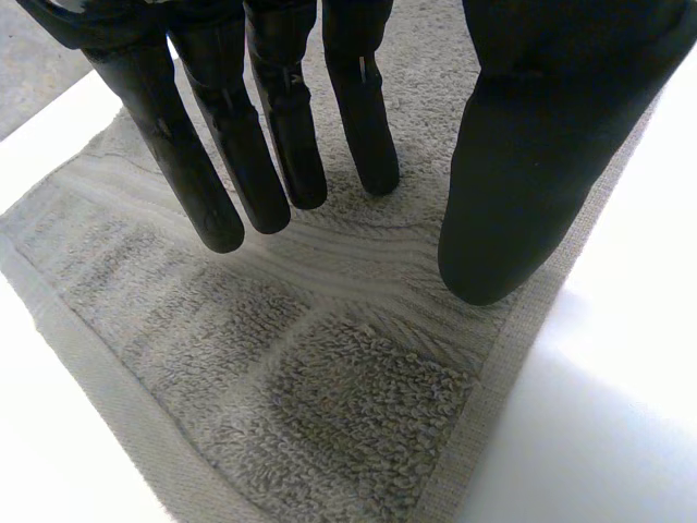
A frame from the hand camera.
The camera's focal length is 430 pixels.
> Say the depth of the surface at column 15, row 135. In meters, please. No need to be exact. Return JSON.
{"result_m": 0.61}
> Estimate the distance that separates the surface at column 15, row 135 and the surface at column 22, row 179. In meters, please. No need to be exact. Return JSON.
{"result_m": 0.19}
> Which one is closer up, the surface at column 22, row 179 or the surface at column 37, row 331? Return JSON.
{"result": "surface at column 37, row 331"}
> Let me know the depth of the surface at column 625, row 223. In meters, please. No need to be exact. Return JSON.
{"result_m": 0.13}
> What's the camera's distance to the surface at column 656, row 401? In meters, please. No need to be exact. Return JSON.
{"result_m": 0.10}
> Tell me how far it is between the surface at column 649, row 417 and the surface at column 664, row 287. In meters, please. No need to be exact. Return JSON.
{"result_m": 0.04}
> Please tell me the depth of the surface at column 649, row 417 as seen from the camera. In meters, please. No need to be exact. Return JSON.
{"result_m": 0.10}
